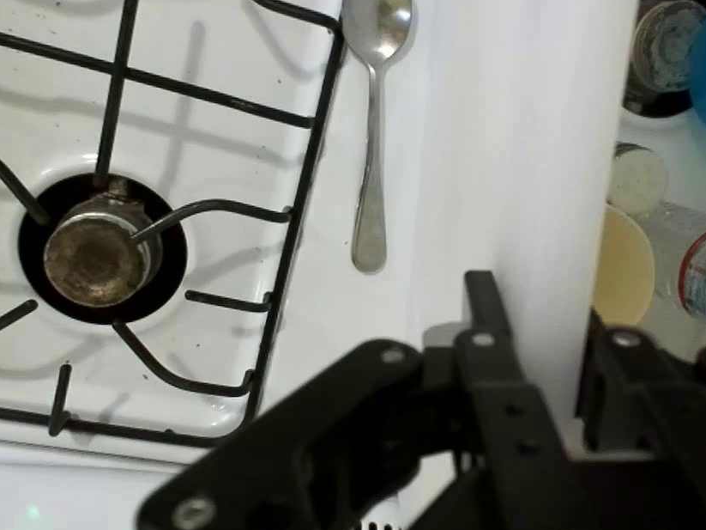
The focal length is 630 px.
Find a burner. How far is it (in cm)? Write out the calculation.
Pixel: (105, 279)
Edge pixels: (20, 249), (185, 249)
Span in pixels = 185 − 20 = 165 px
Actual span ≈ 10.1 cm
Distance from the camera = focal length × actual span / span in pixels = 630 × 10.1 / 165 = 38.6 cm
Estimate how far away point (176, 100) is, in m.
0.40
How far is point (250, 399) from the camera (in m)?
0.43
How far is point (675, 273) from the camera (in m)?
0.38
